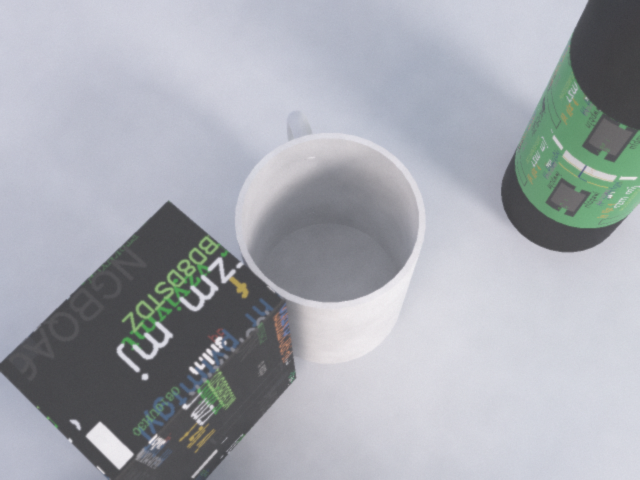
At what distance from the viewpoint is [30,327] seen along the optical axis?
1.561 ft

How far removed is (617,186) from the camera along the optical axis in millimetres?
403

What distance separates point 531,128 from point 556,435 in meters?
0.172

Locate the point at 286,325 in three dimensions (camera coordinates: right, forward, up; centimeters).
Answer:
(-1.5, 35.1, -3.7)

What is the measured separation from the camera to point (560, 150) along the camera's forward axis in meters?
0.402

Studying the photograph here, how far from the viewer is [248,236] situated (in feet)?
1.356

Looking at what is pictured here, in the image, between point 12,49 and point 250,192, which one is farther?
point 12,49

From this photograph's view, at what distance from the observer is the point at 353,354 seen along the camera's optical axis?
17.97 inches

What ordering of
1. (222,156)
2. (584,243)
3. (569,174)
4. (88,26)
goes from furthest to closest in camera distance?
(88,26) > (222,156) > (584,243) > (569,174)

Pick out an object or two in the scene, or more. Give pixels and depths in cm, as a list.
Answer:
- mug [332,238]: 49.1 cm

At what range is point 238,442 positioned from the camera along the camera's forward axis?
450 millimetres

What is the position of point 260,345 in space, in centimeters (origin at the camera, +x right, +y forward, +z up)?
(-2.5, 33.7, -4.4)

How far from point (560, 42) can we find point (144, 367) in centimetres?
37.8

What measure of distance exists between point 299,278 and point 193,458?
0.455 feet

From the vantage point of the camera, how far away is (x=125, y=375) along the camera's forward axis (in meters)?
0.308

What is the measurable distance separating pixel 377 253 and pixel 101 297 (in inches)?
8.21

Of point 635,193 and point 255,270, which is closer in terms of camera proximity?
point 255,270

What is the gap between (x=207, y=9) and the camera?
1.827 ft
